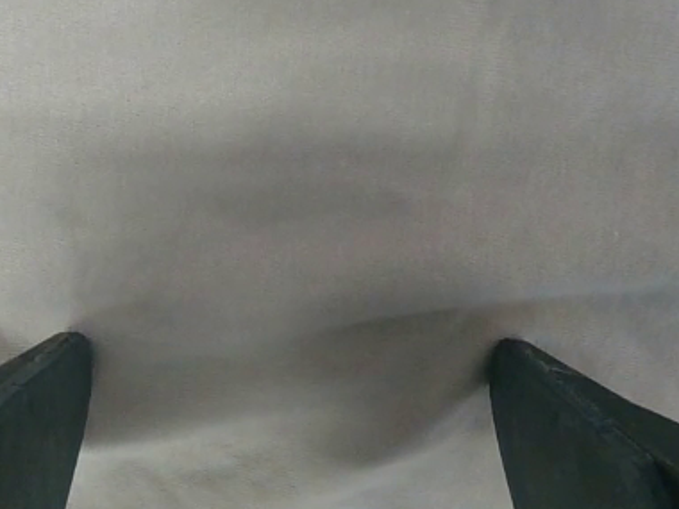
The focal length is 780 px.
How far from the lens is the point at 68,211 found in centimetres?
13.2

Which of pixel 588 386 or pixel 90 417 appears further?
pixel 90 417

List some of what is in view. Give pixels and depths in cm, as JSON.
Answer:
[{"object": "cloth", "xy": [304, 100], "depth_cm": 12.6}]

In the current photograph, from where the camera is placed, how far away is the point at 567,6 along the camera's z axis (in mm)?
122

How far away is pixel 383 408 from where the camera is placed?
14.9 centimetres

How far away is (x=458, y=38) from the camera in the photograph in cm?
12.4

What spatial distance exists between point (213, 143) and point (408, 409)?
0.063 metres

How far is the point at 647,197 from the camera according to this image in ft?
0.442

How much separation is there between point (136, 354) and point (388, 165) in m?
0.058

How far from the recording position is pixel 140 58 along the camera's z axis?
12.3 cm

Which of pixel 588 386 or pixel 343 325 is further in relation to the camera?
pixel 343 325

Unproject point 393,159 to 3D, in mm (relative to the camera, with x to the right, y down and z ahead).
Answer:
(9, -16, 131)

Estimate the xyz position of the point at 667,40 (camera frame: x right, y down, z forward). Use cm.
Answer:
(5.2, -3.4, 12.5)

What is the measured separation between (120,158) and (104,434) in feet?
0.184

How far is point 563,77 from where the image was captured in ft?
0.415

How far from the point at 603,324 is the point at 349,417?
1.98 inches

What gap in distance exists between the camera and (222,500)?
15.6 centimetres

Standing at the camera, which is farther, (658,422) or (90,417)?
(90,417)
